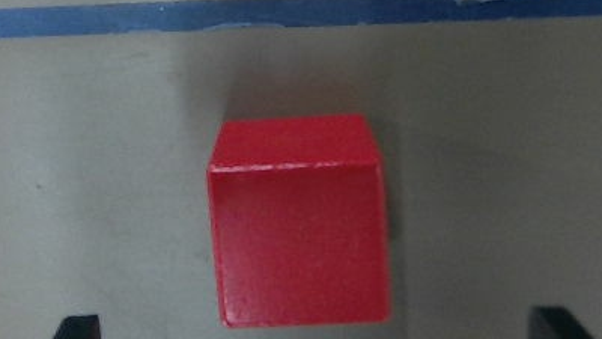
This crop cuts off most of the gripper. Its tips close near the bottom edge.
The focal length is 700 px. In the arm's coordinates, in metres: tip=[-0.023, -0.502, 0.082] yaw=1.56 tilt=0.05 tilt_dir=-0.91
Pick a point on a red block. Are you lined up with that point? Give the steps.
Red block: at (297, 187)
Going straight down, the gripper lands at: (306, 269)
Offset right in the image ≈ -0.002 m
Offset up in the image ≈ 0.024 m
Image right, in the arm's axes = (cos(yaw), sin(yaw)) = (cos(1.56), sin(1.56)) = (0.011, 1.000)
Image up, in the arm's axes = (-sin(yaw), cos(yaw)) = (-1.000, 0.011)
Move = offset right × image right + offset up × image up = -0.002 × (0.011, 1.000) + 0.024 × (-1.000, 0.011) = (-0.024, -0.002) m
New position = tip + move = (-0.023, -0.502) + (-0.024, -0.002) = (-0.047, -0.504) m
Length of the move = √((-0.024)² + (-0.002)²) = 0.024 m
Lined up (within 0.02 m)? 0.024 ≥ 0.02, so no
